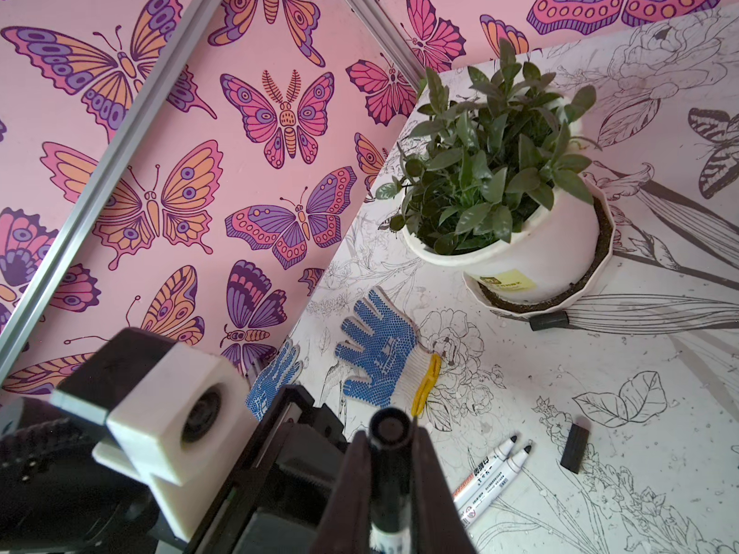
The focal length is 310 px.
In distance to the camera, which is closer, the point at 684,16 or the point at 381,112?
the point at 684,16

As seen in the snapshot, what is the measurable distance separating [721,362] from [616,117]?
260mm

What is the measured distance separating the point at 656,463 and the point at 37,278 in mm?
788

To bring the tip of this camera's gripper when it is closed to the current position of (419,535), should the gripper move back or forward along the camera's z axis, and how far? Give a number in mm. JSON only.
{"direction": "back", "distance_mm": 32}

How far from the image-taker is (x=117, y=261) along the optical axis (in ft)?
1.88

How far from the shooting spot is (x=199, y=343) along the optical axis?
685mm

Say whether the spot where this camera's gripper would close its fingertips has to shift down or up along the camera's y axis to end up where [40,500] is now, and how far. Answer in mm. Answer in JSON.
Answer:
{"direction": "down", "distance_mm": 42}

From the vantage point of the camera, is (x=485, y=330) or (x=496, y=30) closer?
(x=485, y=330)

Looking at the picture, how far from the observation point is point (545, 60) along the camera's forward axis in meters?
0.44

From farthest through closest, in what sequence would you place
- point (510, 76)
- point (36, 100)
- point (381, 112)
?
point (381, 112)
point (36, 100)
point (510, 76)

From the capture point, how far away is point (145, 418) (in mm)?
98

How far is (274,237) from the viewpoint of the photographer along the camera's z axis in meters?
0.69

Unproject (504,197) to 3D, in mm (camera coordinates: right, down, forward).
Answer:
(92, -50, 205)

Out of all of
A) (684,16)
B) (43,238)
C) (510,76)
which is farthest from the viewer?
(43,238)

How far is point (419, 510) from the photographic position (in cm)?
6.7

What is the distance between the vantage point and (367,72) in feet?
2.20

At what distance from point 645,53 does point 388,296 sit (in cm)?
43.0

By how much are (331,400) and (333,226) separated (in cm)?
38.0

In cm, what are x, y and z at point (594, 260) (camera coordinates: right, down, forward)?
(22.2, -1.5, 29.3)

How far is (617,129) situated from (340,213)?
54.1 cm

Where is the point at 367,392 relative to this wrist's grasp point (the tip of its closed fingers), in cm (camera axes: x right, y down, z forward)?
(-0.6, 10.6, 35.7)

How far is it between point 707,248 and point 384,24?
2.155ft

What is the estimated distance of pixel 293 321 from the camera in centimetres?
77.9

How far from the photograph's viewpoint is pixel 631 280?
271 millimetres

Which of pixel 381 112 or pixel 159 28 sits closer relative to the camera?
pixel 159 28

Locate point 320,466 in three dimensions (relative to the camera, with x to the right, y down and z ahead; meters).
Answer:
(-0.022, 0.081, 0.146)

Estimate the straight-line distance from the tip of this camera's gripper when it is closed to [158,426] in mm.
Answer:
67
